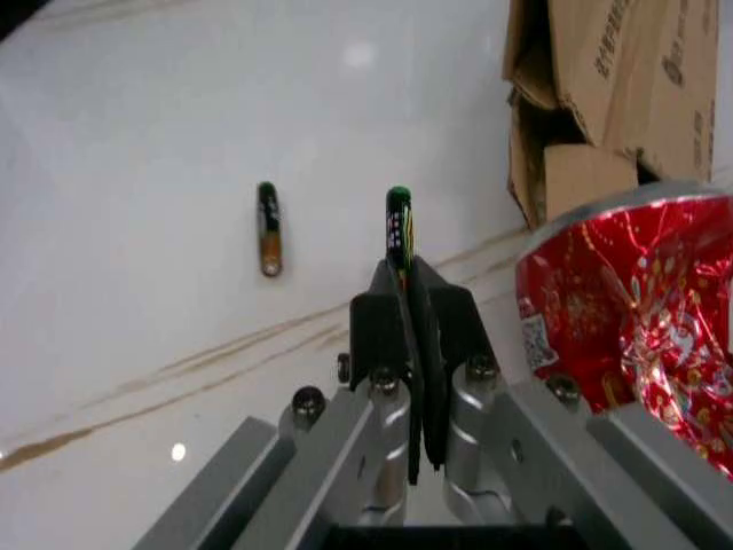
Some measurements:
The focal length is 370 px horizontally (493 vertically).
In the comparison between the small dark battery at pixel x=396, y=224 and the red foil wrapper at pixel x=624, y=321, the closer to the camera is the red foil wrapper.
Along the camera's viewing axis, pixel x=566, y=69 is 135mm out.
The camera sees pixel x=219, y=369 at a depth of 142mm.
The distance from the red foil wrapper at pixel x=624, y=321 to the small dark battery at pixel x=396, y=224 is 74mm.
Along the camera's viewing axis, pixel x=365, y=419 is 77mm out.
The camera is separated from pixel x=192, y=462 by 125mm.
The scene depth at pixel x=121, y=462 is 128mm.
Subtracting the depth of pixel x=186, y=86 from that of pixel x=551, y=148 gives -122mm.
